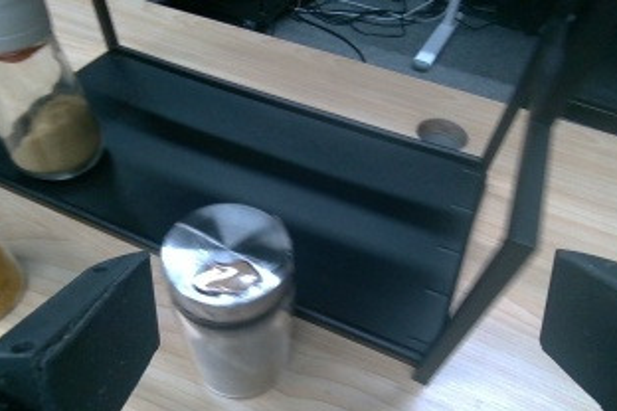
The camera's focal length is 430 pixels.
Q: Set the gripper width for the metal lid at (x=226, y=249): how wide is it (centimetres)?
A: 4.7 cm
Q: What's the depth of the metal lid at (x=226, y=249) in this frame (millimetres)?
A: 169 mm
